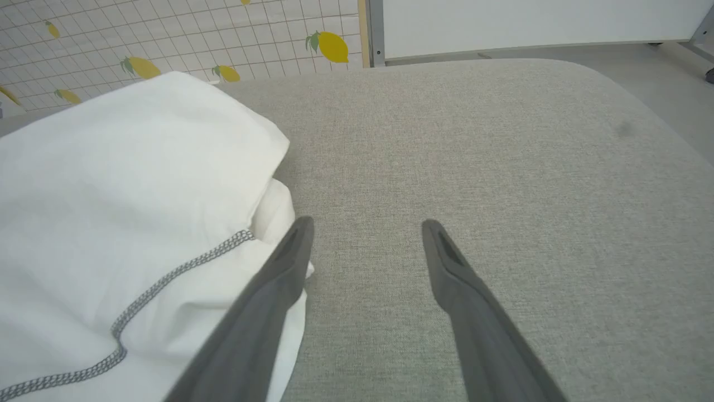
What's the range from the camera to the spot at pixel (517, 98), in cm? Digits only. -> 29
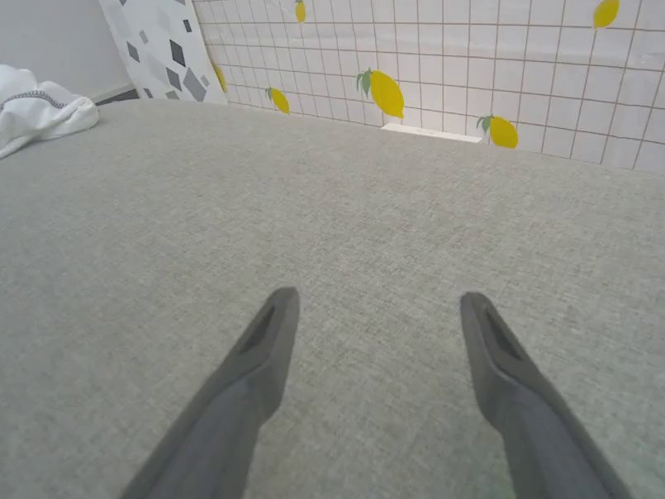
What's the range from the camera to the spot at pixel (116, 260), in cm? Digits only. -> 19
